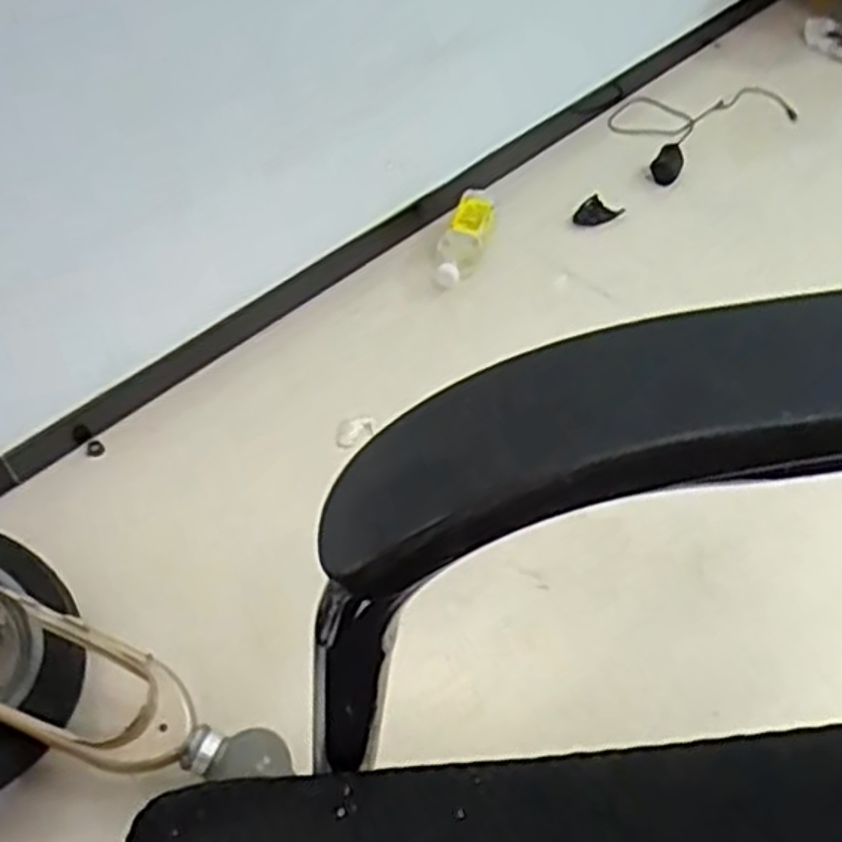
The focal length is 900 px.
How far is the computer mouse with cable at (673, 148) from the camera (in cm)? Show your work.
Endpoints: (650, 173), (789, 103)
Physical size ≈ 25.3 cm
Size in pixels = √((789 - 650)² + (173 - 103)²) = 156 px
Depth = focal length × physical size / size in pixels = 900 × 25.3 / 156 = 146.0 cm
